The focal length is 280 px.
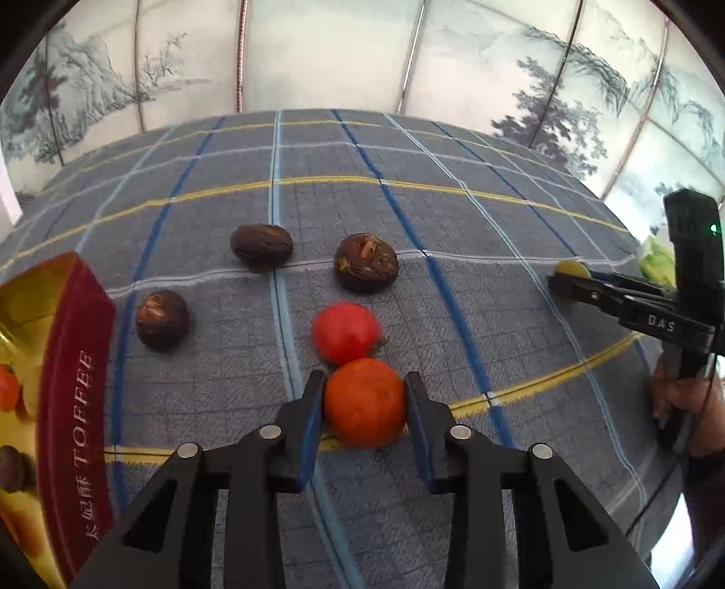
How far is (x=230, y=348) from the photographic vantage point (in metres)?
0.13

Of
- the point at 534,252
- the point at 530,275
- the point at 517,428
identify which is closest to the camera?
the point at 517,428

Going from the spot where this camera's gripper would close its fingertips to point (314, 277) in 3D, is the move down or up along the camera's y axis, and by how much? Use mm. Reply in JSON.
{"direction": "up", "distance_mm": 53}

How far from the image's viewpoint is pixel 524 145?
0.76 meters

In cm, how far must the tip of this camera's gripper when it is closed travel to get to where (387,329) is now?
3.6

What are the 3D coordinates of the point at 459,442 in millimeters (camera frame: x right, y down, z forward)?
(28, 39, 70)

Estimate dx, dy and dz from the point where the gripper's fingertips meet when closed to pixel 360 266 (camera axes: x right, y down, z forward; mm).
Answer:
(-1, -57, 25)

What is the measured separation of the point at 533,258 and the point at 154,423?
0.31 meters

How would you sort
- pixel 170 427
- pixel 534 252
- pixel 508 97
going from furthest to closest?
1. pixel 508 97
2. pixel 534 252
3. pixel 170 427

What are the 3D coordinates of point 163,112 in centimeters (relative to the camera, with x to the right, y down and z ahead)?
(-69.1, -67.1, 59.4)

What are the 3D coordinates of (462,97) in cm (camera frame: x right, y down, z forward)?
(31.8, -66.9, 66.3)

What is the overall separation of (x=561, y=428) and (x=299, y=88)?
905 millimetres

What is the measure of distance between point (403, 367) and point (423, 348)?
1.7 cm

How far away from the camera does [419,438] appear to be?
3.22 inches

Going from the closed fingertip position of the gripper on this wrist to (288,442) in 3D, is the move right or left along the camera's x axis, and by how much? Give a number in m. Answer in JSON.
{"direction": "left", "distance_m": 0.022}

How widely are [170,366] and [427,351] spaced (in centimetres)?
14.0

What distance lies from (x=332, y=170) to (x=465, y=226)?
14.4cm

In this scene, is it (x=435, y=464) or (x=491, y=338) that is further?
(x=491, y=338)

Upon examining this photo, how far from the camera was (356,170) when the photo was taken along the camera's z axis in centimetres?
27.0

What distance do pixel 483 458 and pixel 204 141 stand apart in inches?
17.49

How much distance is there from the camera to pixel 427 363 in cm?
14.5

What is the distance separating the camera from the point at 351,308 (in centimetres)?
13.0

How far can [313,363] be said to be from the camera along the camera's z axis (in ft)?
0.45

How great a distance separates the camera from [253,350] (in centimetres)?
13.5

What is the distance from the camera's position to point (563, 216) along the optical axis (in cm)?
31.8

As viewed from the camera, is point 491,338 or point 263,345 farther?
point 491,338

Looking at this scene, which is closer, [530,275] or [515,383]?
[515,383]
